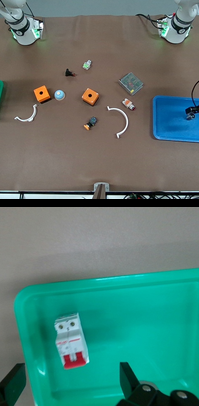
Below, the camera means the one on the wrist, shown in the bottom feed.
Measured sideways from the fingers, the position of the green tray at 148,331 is 13cm right.
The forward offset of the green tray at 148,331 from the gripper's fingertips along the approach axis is 13cm.
